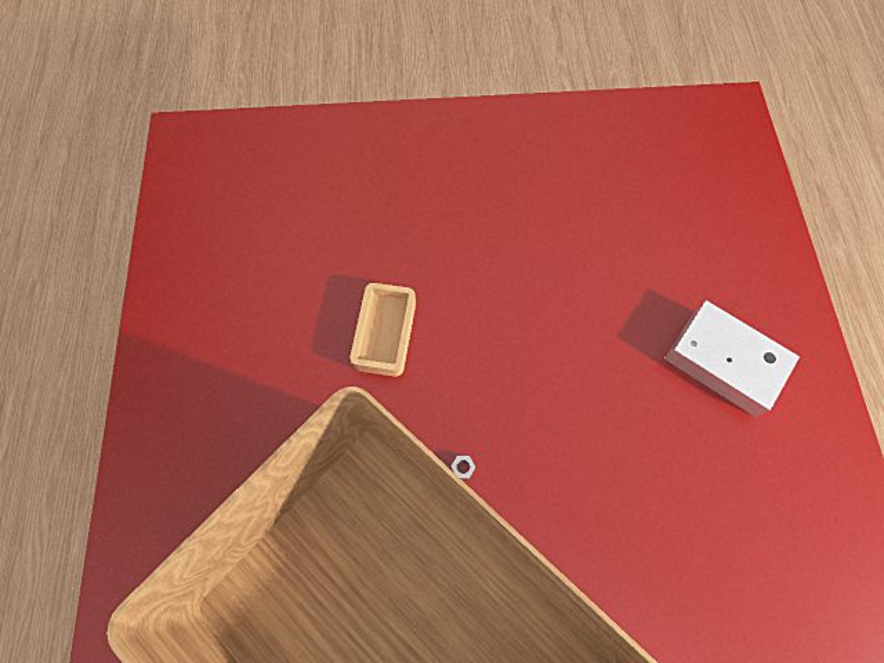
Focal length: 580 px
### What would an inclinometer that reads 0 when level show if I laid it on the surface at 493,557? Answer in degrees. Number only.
0

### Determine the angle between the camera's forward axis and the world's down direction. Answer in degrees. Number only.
21

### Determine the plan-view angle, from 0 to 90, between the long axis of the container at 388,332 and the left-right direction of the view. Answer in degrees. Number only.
81

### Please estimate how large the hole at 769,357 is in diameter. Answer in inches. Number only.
0.4

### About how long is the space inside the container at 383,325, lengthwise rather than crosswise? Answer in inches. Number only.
2.5

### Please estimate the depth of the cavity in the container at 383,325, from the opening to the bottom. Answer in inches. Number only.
0.5

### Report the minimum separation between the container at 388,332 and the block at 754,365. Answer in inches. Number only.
8.3

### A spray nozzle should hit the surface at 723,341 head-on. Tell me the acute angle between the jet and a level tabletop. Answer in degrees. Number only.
90

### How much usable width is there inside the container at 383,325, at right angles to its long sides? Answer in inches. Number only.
1.3

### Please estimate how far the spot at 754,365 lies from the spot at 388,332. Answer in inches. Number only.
11.4

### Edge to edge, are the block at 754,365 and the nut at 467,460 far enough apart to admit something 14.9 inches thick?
No

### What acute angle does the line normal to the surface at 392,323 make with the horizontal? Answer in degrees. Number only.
90

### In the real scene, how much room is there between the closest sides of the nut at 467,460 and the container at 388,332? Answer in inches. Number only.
3.2

